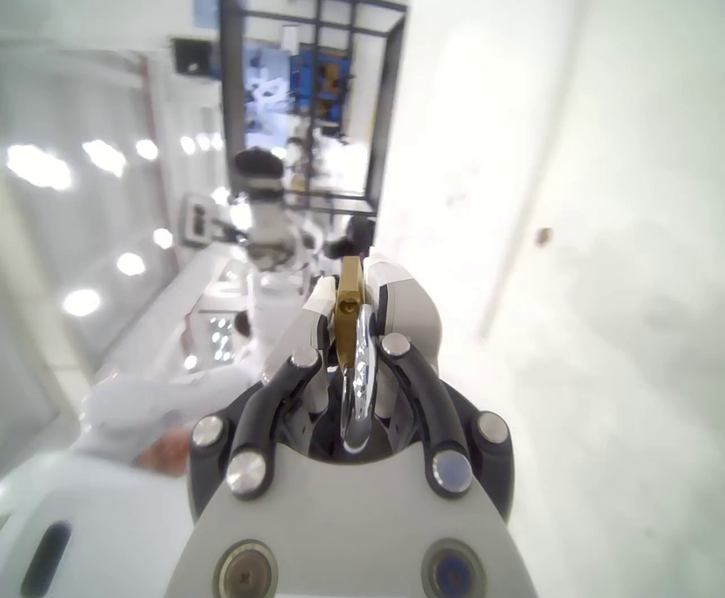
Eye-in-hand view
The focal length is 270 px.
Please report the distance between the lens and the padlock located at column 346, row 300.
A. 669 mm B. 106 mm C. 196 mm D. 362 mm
B
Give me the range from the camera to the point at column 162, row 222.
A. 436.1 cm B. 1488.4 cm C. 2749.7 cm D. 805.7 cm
A
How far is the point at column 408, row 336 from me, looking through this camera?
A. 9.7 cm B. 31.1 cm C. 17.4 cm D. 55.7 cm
A
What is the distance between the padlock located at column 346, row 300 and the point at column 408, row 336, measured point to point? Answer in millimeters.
27 mm
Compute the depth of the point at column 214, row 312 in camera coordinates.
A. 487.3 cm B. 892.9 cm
A
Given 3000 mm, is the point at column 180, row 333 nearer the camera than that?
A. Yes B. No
B
